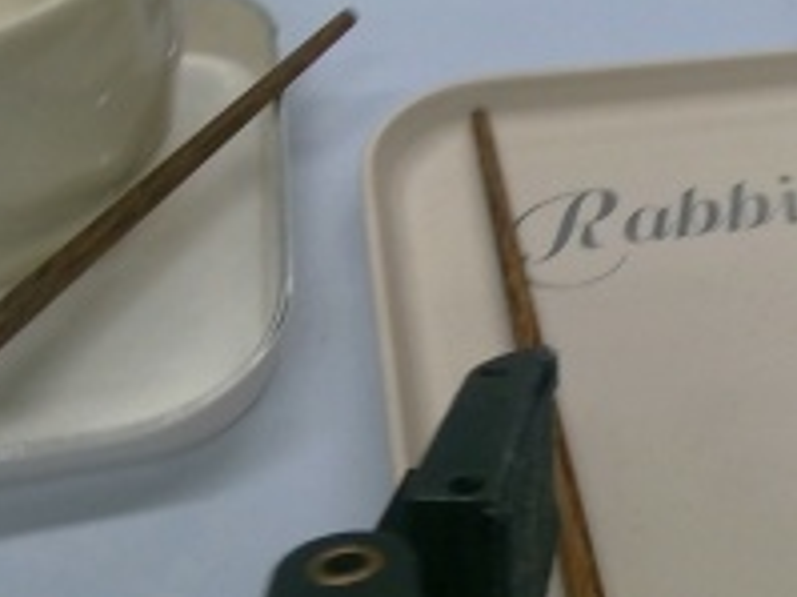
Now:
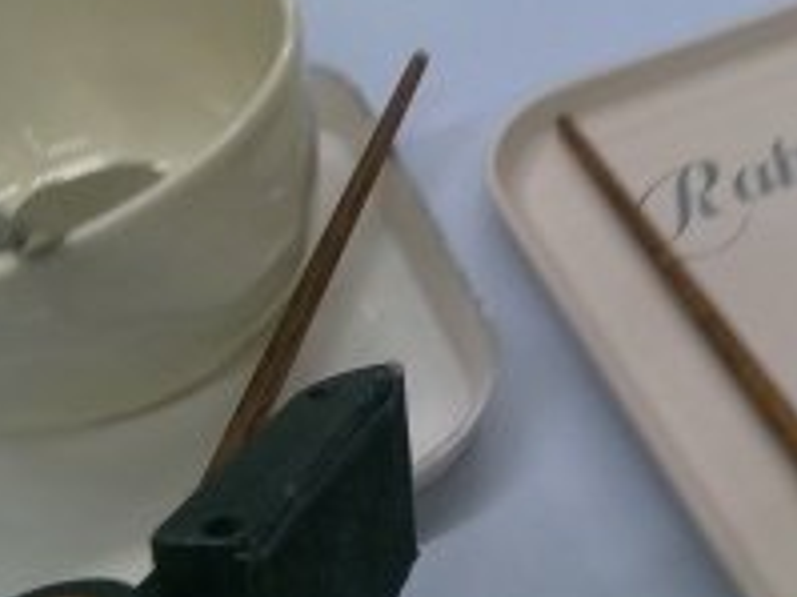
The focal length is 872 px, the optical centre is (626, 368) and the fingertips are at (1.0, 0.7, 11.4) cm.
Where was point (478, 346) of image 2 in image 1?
[273, 323]
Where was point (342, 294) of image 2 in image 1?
[171, 237]
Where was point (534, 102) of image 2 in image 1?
[451, 86]
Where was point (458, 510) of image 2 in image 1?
[194, 486]
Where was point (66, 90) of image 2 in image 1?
out of view
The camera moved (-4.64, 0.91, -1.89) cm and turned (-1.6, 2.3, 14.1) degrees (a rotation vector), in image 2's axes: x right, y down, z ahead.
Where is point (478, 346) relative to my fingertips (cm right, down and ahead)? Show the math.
In image 1: (273, 323)
Lens distortion: small
Without the rotation = (273, 323) rotated by (1.6, -2.3, -14.1) degrees = (228, 391)
Parallax in x = 228 - 478 = -250 px
Pixels from centre = 228 - 626 = -398 px
Depth = (focal length * move right - pixels from centre * move ahead) / parallax = (872 * (-4.64) - (-398) * (-1.89)) / (-250) = (-4046.08 - 752.22) / (-250) = -4798.3 / (-250) = 19.2 cm
Right of the camera = (x - centre x) * depth / focal length = (478 - 626) * 19.2 / 872 = -3.3 cm
Down from the camera = (y - centre y) * depth / focal length = (346 - 368) * 19.2 / 872 = -0.5 cm
From the fingertips = (right, down, depth) - fingertips = (-3.3, -0.5, 19.2) - (1.0, 0.7, 11.4) = (-4.3, -1.2, 7.8) cm
Between the fingers? no
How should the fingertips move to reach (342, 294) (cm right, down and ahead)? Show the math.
In image 1: (171, 237)
Lens distortion: small
Without the rotation = (171, 237) rotated by (1.6, -2.3, -14.1) degrees = (103, 331)
Parallax in x = 103 - 342 = -239 px
Pixels from centre = 103 - 626 = -523 px
Depth = (focal length * move right - pixels from centre * move ahead) / parallax = (872 * (-4.64) - (-523) * (-1.89)) / (-239) = (-4046.08 - 988.47) / (-239) = -5034.55 / (-239) = 21.1 cm
Right of the camera = (x - centre x) * depth / focal length = (342 - 626) * 21.1 / 872 = -6.9 cm
Down from the camera = (y - centre y) * depth / focal length = (294 - 368) * 21.1 / 872 = -1.8 cm
From the fingertips = (right, down, depth) - fingertips = (-6.9, -1.8, 21.1) - (1.0, 0.7, 11.4) = (-7.9, -2.5, 9.7) cm
Between the fingers? no
